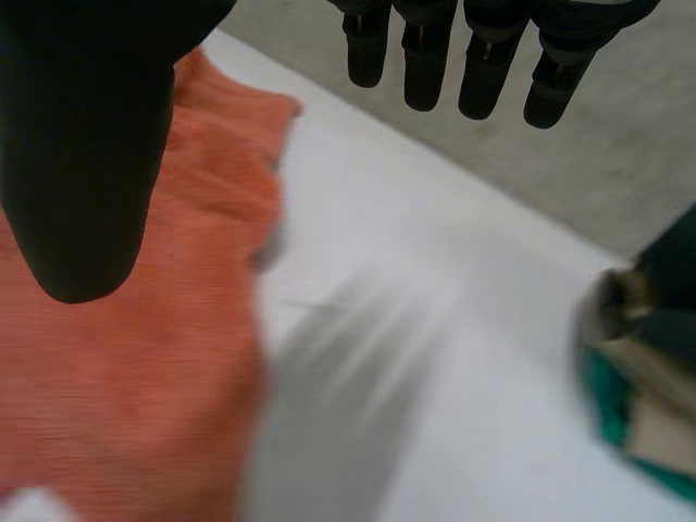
camera range to the spot at (563, 310): 449 millimeters.
Euclidean the spot at (258, 296)–the spot at (168, 454): 122 millimeters.
the spot at (452, 405) z distance from camera: 286 millimeters.
proximity winner the spot at (363, 237) vs the spot at (258, 296): The spot at (258, 296).
the spot at (224, 211) camera depth: 354 millimeters.
the spot at (168, 454) depth from viewpoint: 196 millimeters.
